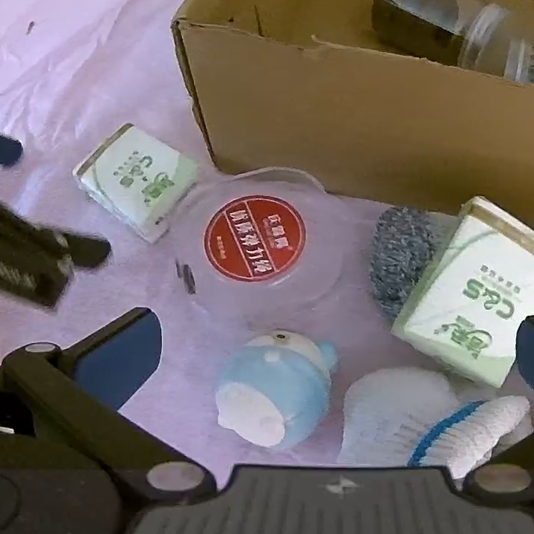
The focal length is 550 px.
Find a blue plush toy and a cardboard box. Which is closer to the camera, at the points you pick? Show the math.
Blue plush toy: at (278, 392), depth ≈ 19.5 cm
Cardboard box: at (471, 140), depth ≈ 22.9 cm
Comparison: 19.5 < 22.9
Closer: blue plush toy
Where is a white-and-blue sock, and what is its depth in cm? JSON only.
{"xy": [434, 422], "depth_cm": 18.0}
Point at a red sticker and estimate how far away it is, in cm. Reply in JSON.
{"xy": [255, 239], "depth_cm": 23.7}
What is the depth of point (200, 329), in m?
0.25
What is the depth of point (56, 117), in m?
0.33
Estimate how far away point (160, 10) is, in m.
0.39
